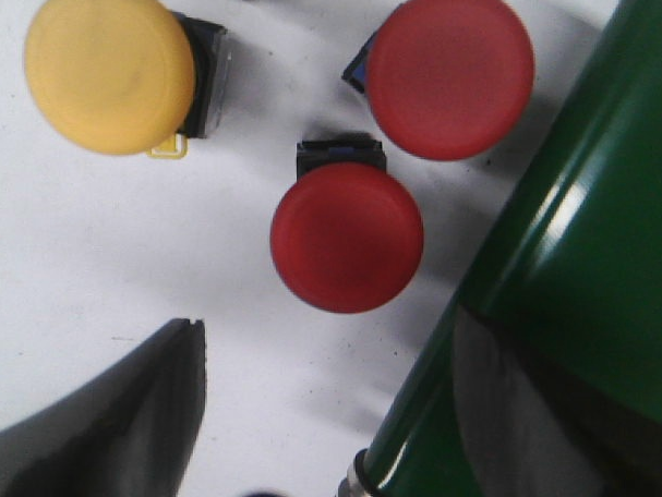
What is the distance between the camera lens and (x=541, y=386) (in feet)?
0.293

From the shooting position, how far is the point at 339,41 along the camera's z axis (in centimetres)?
18.9

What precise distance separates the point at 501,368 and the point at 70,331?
0.181 m

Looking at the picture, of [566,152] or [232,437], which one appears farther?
[232,437]

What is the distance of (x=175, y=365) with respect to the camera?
0.102 m

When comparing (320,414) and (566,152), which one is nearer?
(566,152)

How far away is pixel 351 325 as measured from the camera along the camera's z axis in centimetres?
22.0

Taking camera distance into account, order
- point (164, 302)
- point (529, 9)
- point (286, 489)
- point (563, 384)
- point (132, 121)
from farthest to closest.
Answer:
1. point (286, 489)
2. point (164, 302)
3. point (529, 9)
4. point (132, 121)
5. point (563, 384)

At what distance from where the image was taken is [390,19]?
119 mm

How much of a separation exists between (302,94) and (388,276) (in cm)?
9.1

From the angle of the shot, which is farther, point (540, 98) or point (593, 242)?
point (540, 98)

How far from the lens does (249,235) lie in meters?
0.209

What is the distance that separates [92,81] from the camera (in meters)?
0.120

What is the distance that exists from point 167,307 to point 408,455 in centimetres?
11.3

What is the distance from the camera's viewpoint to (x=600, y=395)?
3.40 inches

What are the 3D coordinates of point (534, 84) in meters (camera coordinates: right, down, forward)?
(0.074, -0.059, 0.192)

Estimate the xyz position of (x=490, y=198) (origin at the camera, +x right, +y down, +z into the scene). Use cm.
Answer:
(6.1, -1.9, 20.5)

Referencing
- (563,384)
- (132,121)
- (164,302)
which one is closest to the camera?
(563,384)

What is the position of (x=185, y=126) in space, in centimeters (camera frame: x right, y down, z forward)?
(-4.4, -3.7, 16.0)

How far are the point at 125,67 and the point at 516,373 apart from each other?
104mm

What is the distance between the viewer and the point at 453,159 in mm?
128

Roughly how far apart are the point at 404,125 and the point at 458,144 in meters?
0.014

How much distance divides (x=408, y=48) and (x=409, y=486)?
0.392 feet
